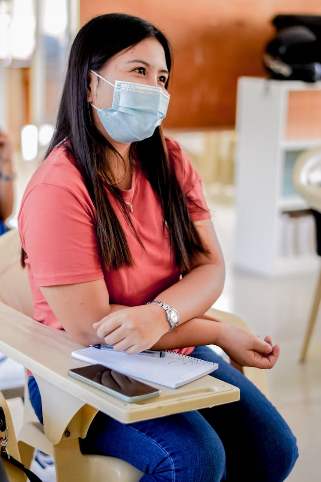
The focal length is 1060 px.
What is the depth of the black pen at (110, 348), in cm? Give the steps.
Opposite edges: (93, 345), (165, 354)
True span across the line of sight ≈ 14.8 cm
Span in pixels = sqrt((165 - 93)^2 + (354 - 345)^2) = 73 px
Distance from the camera = focal length * true span / span in pixels = 1060 * 14.8 / 73 = 214.9 cm
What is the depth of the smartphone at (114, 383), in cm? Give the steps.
Opposite edges: (74, 368), (149, 398)
True span across the line of sight ≈ 14.9 cm
Span in pixels = sqrt((149 - 74)^2 + (398 - 368)^2) = 81 px
Distance from the camera = focal length * true span / span in pixels = 1060 * 14.9 / 81 = 195.0 cm
